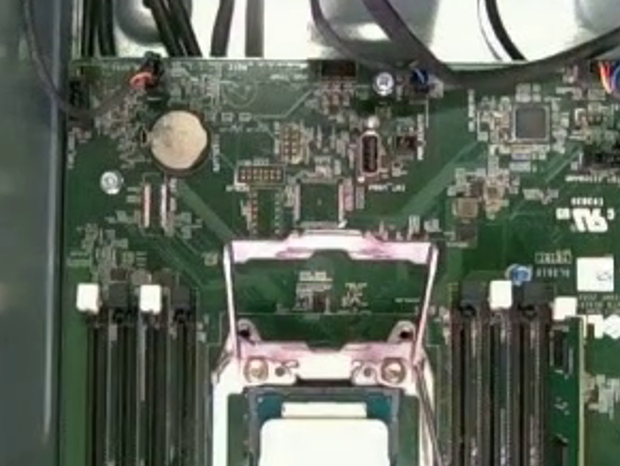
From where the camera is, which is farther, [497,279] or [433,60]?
[497,279]

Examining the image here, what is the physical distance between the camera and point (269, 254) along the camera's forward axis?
0.960 ft

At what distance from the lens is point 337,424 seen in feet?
0.923

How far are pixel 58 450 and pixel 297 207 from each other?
0.385ft

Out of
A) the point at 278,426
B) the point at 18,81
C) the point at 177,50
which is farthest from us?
the point at 177,50

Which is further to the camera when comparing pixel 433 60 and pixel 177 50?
pixel 177 50

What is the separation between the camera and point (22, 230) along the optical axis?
257mm

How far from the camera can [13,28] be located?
0.825 ft

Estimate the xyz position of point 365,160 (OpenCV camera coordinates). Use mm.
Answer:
(19, -24, 286)

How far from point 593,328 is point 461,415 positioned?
0.056 metres

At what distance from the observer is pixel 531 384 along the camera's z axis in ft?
0.943

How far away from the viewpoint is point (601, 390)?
292 millimetres

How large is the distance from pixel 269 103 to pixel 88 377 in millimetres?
113

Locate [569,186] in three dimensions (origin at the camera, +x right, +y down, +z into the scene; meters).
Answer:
(0.091, -0.016, 0.297)

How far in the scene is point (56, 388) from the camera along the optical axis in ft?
0.939

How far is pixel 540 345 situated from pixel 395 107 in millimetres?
96

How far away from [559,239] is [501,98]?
0.174ft

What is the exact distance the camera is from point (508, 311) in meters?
0.283

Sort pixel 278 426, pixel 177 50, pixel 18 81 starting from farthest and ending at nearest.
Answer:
pixel 177 50 → pixel 278 426 → pixel 18 81

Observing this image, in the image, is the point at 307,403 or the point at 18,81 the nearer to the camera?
the point at 18,81

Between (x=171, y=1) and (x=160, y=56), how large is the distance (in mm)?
35

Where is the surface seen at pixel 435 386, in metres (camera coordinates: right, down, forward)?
(0.043, 0.053, 0.290)

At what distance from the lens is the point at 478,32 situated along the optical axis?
0.313 m
